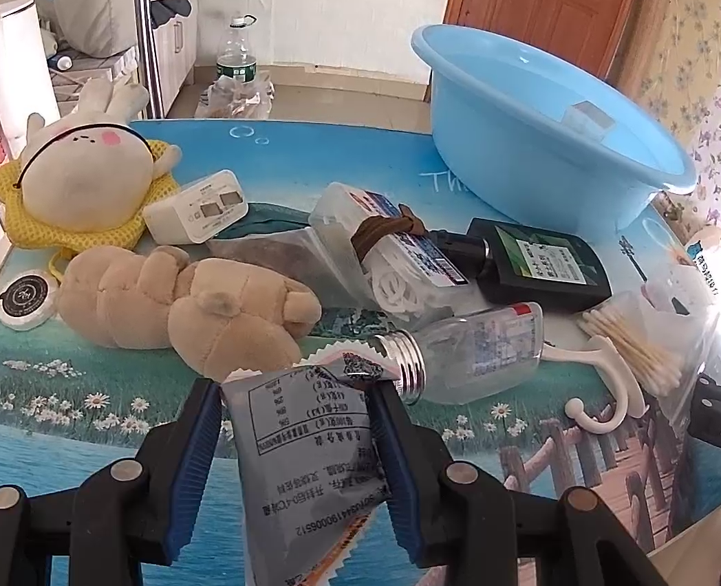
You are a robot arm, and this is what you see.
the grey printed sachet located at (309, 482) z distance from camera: 9.5 centimeters
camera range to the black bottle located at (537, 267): 23.1 centimeters
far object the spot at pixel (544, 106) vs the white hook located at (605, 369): The spot at pixel (544, 106)
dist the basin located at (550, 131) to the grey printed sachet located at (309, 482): 20.7 centimeters
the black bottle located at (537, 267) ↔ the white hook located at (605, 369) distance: 7.1 centimeters
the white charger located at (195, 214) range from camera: 18.7 centimeters
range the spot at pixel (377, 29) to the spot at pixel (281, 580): 177.8 centimeters
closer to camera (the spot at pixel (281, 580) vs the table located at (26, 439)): The spot at pixel (281, 580)
